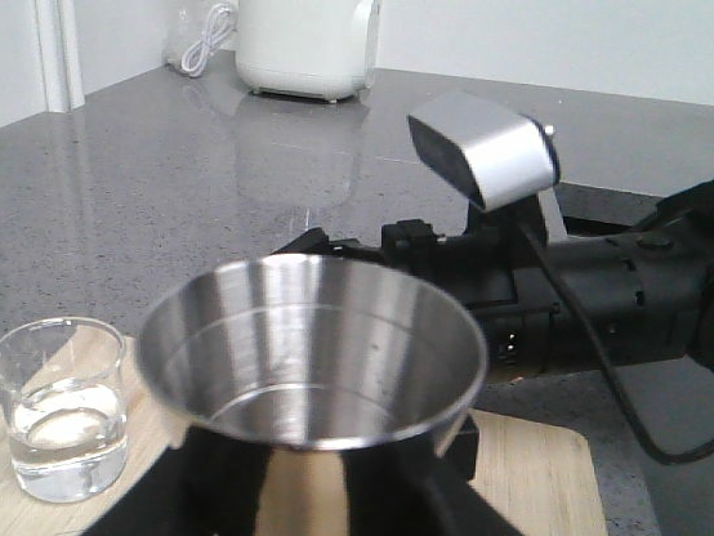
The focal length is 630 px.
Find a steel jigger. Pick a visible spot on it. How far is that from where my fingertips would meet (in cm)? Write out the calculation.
Where the fingertips would meet: pixel (300, 464), depth: about 11.6 cm
Steel jigger: pixel (322, 376), depth: about 11.4 cm
Forward = object depth - fingertip depth = 11.4 - 11.6 = -0.2 cm
Right of the fingertips: about 0.4 cm
Down from the fingertips: about -1.6 cm
Total distance = sqrt(forward^2 + right^2 + down^2) = sqrt((-0.2)^2 + 0.4^2 + (-1.6)^2) = 1.7 cm
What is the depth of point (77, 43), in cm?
85.2
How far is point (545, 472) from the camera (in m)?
0.30
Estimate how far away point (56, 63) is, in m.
0.81
